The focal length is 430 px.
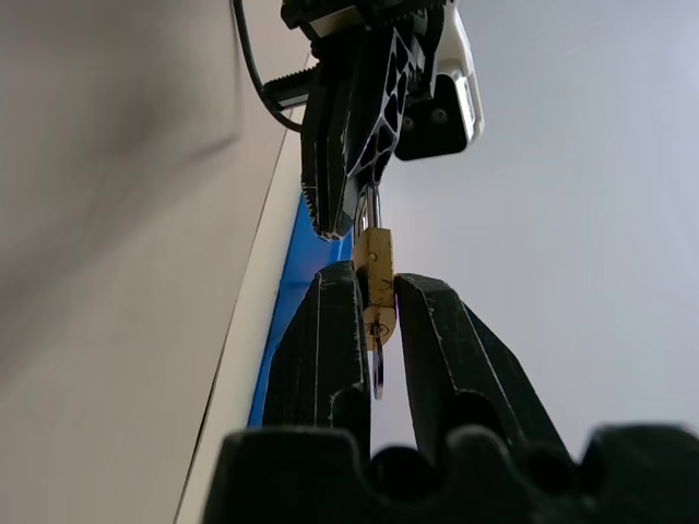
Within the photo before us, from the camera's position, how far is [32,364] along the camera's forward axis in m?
0.142

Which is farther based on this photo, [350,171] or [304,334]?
[350,171]

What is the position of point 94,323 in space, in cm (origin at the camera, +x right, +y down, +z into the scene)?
(-10.0, 2.5, 17.3)

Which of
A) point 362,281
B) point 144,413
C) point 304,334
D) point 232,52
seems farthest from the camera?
point 232,52

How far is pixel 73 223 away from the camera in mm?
158

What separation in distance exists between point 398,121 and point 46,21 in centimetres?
12.0

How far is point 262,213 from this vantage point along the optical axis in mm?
417

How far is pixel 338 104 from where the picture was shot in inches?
5.62

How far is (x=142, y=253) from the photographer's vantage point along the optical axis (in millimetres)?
207

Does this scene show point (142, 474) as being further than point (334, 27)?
Yes

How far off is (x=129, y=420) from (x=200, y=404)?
0.325 feet

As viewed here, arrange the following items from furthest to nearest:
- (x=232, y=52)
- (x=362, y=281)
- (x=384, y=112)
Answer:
1. (x=232, y=52)
2. (x=384, y=112)
3. (x=362, y=281)

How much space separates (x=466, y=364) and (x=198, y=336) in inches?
9.79

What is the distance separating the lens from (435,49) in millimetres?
173

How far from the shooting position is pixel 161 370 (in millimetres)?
234

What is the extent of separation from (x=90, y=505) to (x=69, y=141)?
147mm

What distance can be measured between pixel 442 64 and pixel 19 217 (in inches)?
6.75

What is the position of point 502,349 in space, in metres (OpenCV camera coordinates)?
(0.026, 0.014, 0.070)

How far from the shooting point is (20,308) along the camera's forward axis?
136 millimetres

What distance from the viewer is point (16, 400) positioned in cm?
13.6

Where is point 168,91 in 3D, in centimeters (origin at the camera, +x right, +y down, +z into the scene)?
(-9.1, -8.8, 22.3)

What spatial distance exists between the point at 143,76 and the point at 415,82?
4.95 inches
